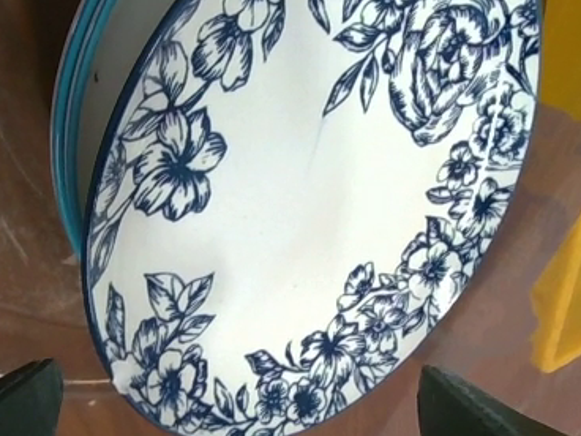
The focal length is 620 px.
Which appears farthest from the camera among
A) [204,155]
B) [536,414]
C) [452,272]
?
[536,414]

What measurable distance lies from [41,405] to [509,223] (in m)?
0.250

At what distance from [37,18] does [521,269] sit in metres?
0.240

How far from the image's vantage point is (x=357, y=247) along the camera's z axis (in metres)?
0.268

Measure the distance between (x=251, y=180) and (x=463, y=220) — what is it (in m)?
0.132

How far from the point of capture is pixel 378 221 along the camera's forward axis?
270 mm

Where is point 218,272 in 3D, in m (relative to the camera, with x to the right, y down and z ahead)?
(-0.026, 0.020, 0.220)

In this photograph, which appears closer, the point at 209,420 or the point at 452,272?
the point at 209,420

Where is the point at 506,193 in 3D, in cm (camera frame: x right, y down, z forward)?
(10.3, -1.1, 30.0)

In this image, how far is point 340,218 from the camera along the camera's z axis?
253mm

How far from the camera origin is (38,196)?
0.807 ft

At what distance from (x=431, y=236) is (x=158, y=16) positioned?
0.574 ft

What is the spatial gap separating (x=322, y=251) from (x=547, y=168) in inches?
5.21

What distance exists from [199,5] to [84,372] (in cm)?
20.4

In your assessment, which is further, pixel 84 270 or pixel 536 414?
pixel 536 414

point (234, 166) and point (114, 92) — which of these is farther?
point (234, 166)

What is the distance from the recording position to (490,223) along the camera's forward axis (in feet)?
0.997

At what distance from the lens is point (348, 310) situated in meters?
0.280

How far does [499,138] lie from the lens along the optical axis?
0.946ft

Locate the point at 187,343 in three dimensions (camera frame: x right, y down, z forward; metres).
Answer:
(-0.038, 0.046, 0.220)

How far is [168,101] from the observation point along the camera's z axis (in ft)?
0.570

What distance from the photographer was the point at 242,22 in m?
0.181

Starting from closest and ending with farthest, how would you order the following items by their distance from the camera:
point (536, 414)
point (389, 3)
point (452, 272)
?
point (389, 3)
point (452, 272)
point (536, 414)
